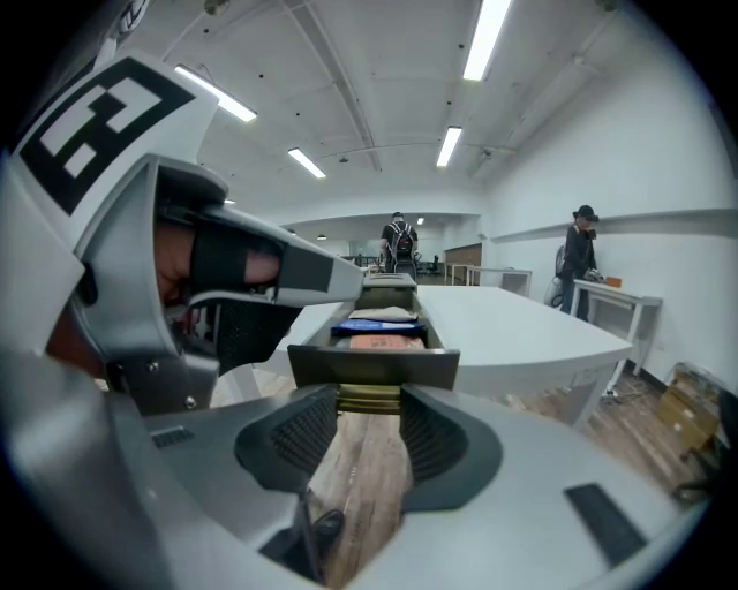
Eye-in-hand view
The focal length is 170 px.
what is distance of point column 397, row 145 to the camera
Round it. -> Approximately 2.5 meters
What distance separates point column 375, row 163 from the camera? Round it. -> Approximately 3.6 meters
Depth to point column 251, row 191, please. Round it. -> Approximately 4.6 meters
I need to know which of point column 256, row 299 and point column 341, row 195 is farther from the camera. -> Point column 341, row 195
